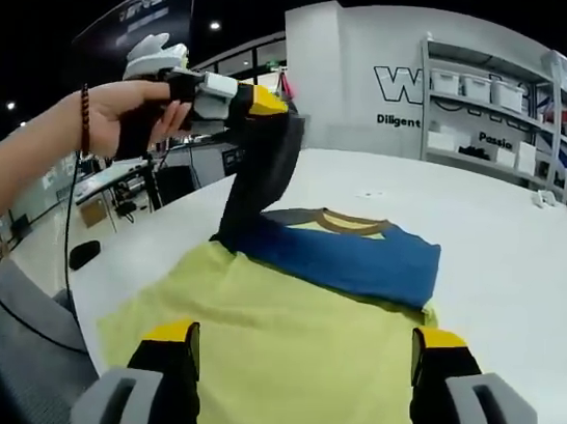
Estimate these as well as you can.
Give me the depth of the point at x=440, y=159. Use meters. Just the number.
1.89
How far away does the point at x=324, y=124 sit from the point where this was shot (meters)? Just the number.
2.48
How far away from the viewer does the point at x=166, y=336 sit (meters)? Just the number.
0.08
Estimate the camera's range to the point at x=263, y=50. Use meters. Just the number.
3.06
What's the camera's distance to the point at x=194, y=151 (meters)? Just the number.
2.22
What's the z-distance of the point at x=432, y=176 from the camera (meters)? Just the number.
0.64
